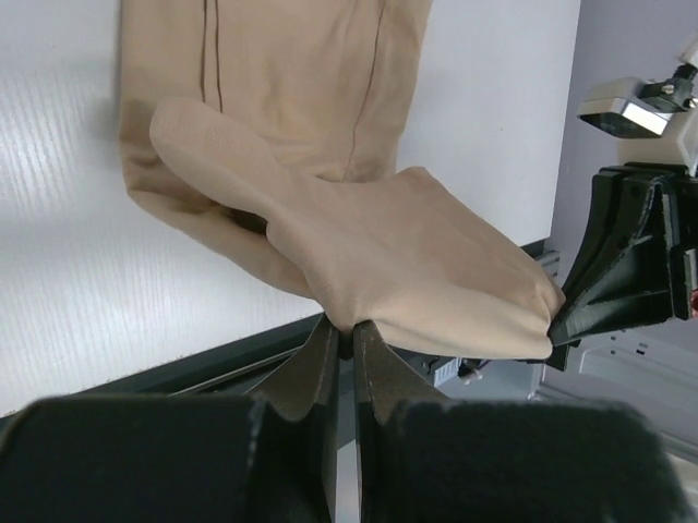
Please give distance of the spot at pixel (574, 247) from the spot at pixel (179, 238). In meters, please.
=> Roughly 0.724 m
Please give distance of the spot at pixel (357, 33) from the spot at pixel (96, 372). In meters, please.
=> Roughly 0.334 m
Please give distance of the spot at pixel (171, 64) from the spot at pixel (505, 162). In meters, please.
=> Roughly 0.487 m
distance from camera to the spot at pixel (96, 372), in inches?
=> Roughly 11.5 in
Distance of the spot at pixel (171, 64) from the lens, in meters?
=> Roughly 0.270 m
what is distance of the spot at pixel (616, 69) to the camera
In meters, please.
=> Roughly 0.672 m
